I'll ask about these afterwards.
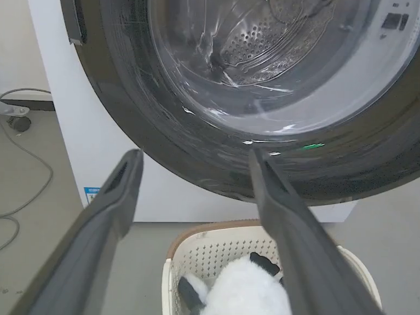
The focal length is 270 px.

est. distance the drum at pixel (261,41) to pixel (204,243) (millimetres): 354
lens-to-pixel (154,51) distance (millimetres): 363
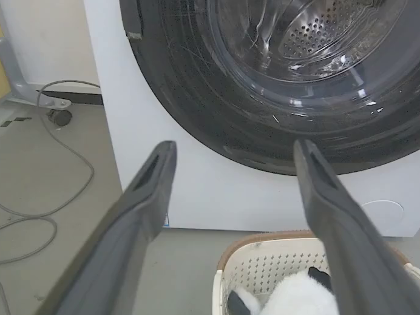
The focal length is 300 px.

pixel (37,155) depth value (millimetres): 867
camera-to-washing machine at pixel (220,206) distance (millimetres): 582
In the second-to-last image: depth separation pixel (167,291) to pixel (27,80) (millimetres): 545
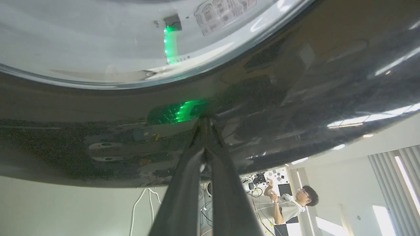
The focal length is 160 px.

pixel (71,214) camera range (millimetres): 511
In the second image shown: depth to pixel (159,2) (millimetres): 326
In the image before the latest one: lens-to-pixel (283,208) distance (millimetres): 571
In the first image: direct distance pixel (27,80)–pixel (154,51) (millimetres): 794
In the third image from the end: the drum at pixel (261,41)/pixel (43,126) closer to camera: drum at pixel (261,41)
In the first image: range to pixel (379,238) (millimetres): 667
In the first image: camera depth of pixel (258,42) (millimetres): 416
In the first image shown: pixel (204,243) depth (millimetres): 483
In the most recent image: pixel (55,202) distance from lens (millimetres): 463
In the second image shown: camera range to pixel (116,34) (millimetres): 381
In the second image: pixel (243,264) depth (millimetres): 493
